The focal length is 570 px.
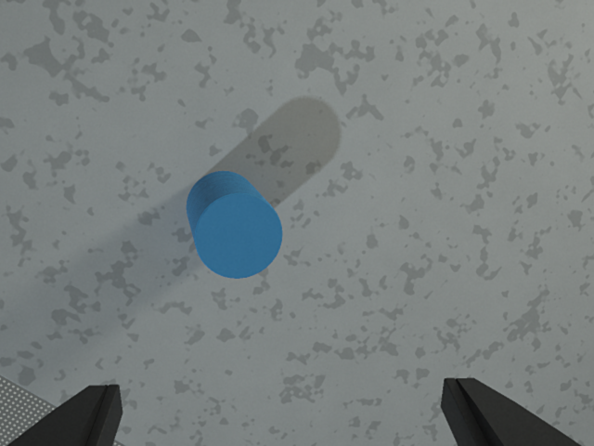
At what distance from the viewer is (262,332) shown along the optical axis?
1.166 ft

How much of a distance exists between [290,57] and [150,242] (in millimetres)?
132

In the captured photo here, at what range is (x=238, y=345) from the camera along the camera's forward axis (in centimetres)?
35.4

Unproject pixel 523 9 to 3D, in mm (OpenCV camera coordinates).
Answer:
(134, -127, 344)

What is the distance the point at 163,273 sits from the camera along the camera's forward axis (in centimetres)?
33.0

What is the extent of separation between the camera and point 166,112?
307 millimetres

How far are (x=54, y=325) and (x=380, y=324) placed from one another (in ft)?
0.668

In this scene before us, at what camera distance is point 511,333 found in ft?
1.322

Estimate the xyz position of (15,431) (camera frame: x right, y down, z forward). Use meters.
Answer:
(-0.611, 0.452, 1.193)

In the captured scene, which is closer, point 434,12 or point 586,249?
point 434,12

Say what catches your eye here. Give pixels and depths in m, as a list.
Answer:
- cylinder [232,225]: 0.266 m

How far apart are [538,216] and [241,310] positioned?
206 mm

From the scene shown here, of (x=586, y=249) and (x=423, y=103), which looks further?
(x=586, y=249)

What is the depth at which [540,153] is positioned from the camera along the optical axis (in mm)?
372

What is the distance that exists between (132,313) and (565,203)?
0.290m

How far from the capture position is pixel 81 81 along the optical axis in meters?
0.292

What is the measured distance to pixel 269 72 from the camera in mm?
316

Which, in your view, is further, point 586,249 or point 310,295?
point 586,249
